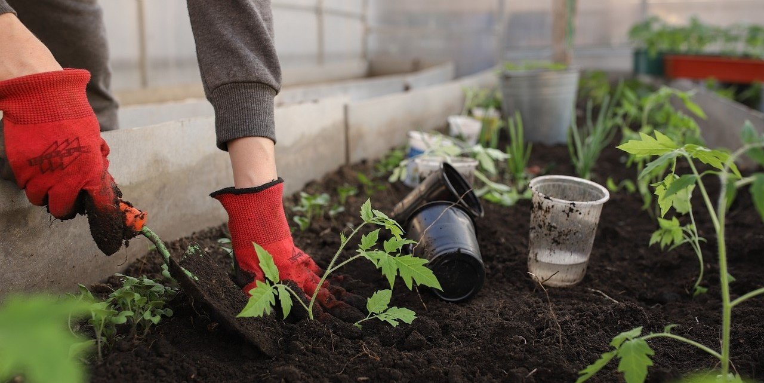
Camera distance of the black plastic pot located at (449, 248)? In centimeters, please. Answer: ~81 centimeters.
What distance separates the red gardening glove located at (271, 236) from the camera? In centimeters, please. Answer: ~77 centimeters.
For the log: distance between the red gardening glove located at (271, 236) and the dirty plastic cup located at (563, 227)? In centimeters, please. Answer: ~33 centimeters.
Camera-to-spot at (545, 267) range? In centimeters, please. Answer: ~87 centimeters.
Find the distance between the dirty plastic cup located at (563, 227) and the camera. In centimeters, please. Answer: ~85 centimeters.
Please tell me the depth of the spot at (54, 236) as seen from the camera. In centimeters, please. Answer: ~75 centimeters.
